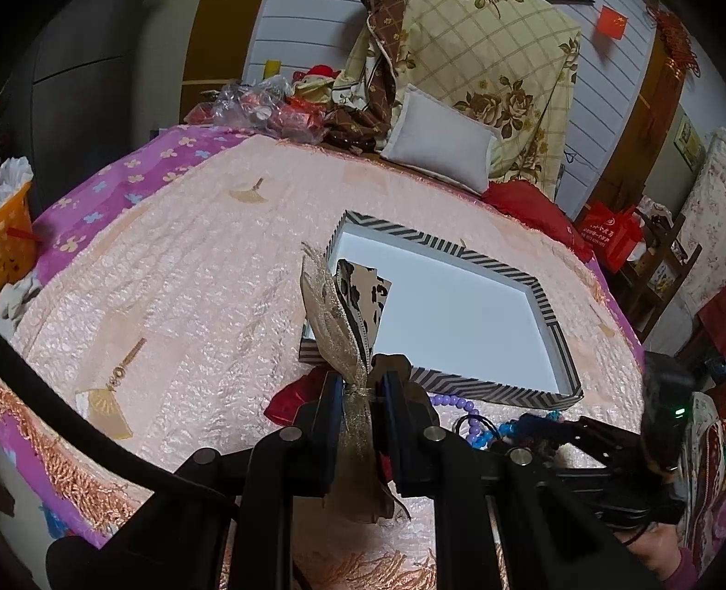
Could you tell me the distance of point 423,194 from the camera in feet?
2.03

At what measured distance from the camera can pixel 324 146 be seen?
33.85 inches

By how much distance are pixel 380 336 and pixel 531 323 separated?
25.6 cm

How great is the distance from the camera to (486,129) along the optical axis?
943mm

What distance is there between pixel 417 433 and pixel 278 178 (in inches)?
20.44

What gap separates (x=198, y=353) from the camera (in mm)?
213

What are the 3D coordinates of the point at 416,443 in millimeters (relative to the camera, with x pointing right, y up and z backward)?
(16, -43, -74)

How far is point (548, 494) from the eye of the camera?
4.7 centimetres

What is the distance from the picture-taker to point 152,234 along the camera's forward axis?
297 mm

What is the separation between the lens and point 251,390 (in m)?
0.21

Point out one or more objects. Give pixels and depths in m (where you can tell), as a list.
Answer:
- white pillow (437,140): 0.884 m
- striped tray (502,388): 0.231 m
- orange basket (8,233)
- peach bedspread (188,273): 0.272 m

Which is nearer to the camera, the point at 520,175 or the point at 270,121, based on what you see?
the point at 270,121

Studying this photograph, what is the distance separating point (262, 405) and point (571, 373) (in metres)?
0.35

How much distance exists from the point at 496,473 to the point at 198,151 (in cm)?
70.8

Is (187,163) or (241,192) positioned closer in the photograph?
(241,192)

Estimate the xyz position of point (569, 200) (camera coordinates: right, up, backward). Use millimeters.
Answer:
(1064, 499, -1118)

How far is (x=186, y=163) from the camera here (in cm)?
45.8

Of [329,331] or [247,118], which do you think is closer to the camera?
[329,331]
